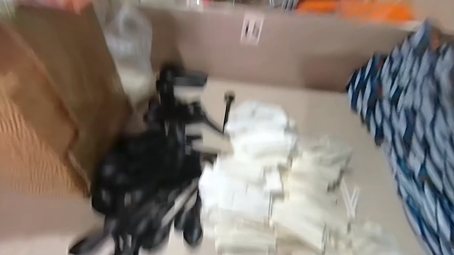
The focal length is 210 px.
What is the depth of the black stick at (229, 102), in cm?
59.4
